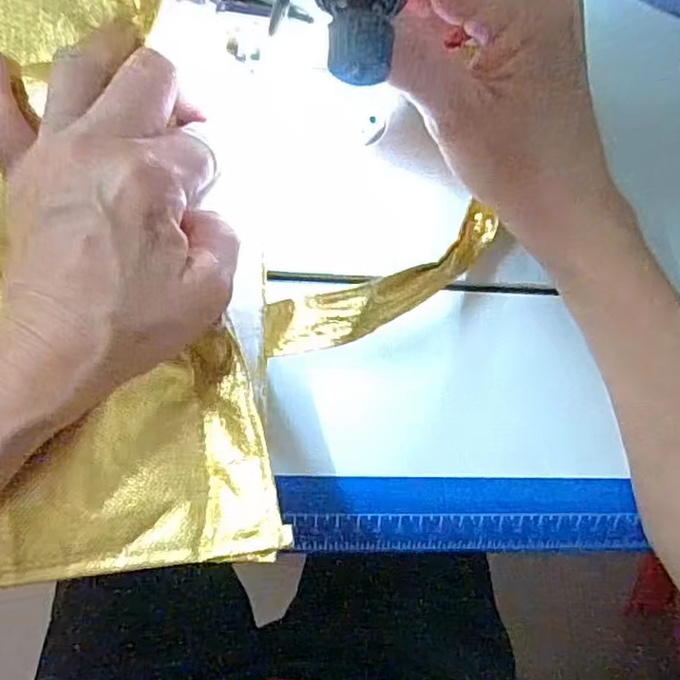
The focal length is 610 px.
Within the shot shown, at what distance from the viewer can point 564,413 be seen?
0.28 metres

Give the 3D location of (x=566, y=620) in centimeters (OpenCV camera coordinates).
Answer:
(17.5, 21.7, 43.5)

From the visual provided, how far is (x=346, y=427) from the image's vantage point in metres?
0.28

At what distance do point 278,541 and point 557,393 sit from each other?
0.14 meters

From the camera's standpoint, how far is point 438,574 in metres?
0.50

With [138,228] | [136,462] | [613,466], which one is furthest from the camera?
[613,466]

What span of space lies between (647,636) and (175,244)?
0.40m

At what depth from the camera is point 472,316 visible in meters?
0.29

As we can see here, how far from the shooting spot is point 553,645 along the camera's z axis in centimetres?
43.5

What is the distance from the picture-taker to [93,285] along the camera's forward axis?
0.22 m

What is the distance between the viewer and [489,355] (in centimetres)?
28.5

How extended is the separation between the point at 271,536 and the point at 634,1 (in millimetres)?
301

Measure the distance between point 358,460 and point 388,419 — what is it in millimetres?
24

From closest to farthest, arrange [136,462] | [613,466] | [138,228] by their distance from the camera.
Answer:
[138,228], [136,462], [613,466]

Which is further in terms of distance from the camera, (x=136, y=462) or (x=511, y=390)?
(x=511, y=390)

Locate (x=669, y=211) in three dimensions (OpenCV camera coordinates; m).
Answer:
(0.161, -0.060, 0.308)

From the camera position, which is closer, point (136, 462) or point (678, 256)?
point (136, 462)

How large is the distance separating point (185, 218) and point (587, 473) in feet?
0.69

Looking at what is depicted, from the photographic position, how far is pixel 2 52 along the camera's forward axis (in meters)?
0.27

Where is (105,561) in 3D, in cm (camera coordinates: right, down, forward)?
(-9.5, 9.1, 24.0)

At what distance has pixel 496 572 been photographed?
484 millimetres

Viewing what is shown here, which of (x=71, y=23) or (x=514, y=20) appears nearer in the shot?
(x=514, y=20)

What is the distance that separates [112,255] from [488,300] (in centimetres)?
16.2
